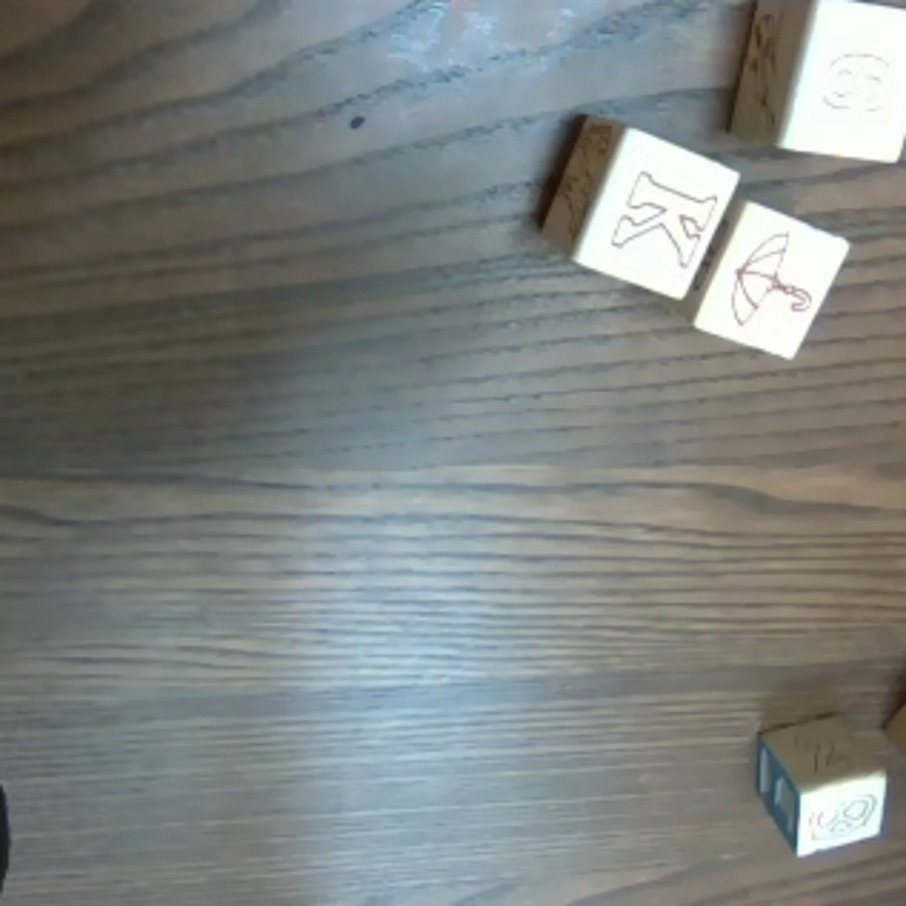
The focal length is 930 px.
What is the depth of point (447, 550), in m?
0.263
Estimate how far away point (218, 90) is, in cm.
20.1
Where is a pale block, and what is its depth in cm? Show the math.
Position in the image: (635, 212)
Edge pixels: (612, 274), (665, 141)
Apparent span = sqrt((665 - 612)^2 + (274 - 141)^2) = 143 px
Actual span ≈ 2.9 cm
Distance from the camera = focal length * actual span / apparent span = 930 * 2.9 / 143 = 18.9 cm
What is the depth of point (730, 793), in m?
0.331
